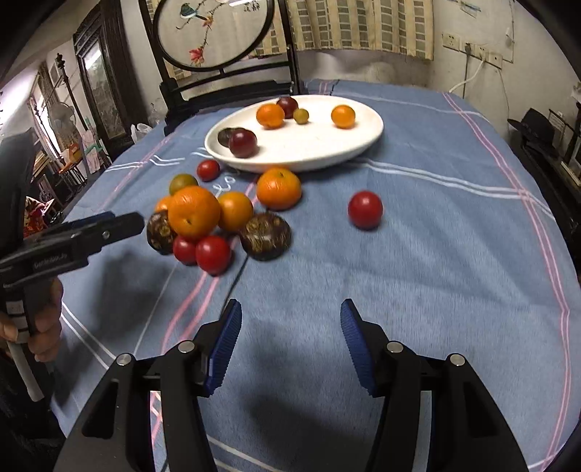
Operator: Kindly provide the distance between the white plate located at (315,145) and the red tomato located at (366,207).
Robot: 15.5 cm.
Operator: Before the grasp: does the red tomato located at (366,207) fit within a 7 cm grip aperture?
Robot: Yes.
